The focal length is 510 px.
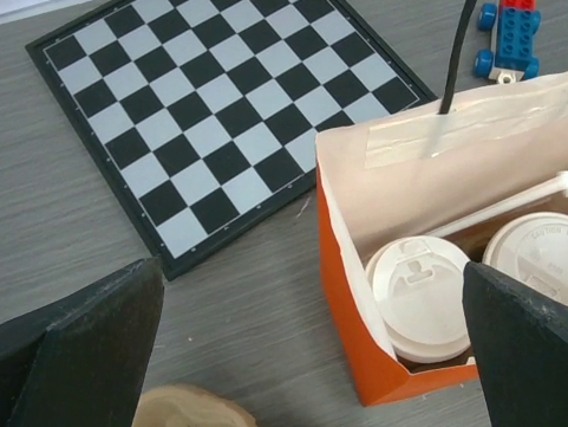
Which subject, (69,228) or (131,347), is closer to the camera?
(131,347)

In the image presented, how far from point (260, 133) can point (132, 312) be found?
0.39 m

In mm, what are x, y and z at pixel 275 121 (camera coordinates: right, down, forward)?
(-7, -92, 509)

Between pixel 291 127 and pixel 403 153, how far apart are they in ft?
0.85

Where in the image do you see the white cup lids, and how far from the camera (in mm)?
(548,260), 339 mm

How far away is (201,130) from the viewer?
51.1 cm

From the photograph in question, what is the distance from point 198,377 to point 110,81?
1.026 feet

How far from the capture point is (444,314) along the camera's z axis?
0.33m

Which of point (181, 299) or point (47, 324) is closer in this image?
point (47, 324)

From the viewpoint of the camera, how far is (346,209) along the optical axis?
0.31 meters

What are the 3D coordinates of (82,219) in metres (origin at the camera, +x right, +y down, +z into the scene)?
(-0.194, 0.006, 0.508)

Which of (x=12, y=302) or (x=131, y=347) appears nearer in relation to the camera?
(x=131, y=347)

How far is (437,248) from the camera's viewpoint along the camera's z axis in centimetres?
35.1

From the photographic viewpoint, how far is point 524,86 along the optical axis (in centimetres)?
23.0

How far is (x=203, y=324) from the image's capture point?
0.46 m

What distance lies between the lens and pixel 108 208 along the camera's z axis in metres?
0.51

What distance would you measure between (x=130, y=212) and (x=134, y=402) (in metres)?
0.37

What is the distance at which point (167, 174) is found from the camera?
1.630ft
